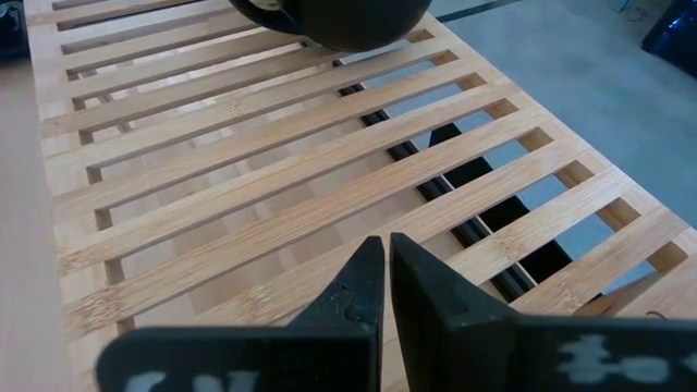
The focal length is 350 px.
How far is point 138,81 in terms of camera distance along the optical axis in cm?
20.1

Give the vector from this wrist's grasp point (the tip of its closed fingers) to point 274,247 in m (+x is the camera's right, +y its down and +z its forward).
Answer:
(-0.041, 0.003, 0.037)

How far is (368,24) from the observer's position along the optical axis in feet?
0.639

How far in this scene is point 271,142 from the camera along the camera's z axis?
7.06 inches

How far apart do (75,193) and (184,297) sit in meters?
0.168

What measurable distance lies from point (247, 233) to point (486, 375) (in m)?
0.120

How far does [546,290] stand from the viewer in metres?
0.144

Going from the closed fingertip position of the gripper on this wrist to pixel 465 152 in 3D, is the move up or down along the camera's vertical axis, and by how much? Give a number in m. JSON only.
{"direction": "up", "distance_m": 0.040}

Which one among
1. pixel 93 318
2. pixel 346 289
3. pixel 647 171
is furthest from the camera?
pixel 647 171

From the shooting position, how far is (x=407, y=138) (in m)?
0.188

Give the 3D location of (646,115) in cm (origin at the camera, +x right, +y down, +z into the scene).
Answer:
(143.2, -38.3, 168.8)

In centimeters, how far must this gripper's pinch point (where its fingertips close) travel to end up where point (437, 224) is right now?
5.6

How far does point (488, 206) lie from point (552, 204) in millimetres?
33

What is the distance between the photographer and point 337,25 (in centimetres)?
19.5

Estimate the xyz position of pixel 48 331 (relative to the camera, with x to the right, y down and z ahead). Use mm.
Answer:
(-237, 108, 278)

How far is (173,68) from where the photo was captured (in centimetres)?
20.7

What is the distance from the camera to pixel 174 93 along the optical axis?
7.70 inches

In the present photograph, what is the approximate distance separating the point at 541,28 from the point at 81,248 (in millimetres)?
2485

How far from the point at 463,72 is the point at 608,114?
189.2cm

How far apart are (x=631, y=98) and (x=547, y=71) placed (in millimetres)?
417

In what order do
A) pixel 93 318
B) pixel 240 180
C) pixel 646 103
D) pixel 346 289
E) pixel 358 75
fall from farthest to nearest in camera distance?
pixel 646 103, pixel 358 75, pixel 240 180, pixel 93 318, pixel 346 289

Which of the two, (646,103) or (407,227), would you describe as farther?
(646,103)

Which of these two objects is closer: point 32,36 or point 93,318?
point 93,318

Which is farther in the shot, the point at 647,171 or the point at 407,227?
the point at 647,171

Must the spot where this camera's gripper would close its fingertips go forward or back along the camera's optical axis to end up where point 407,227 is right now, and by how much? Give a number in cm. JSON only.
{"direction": "forward", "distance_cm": 4.8}

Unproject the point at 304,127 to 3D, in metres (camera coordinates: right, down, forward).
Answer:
(-0.023, -0.035, 0.186)

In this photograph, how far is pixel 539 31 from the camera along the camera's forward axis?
6.683 feet
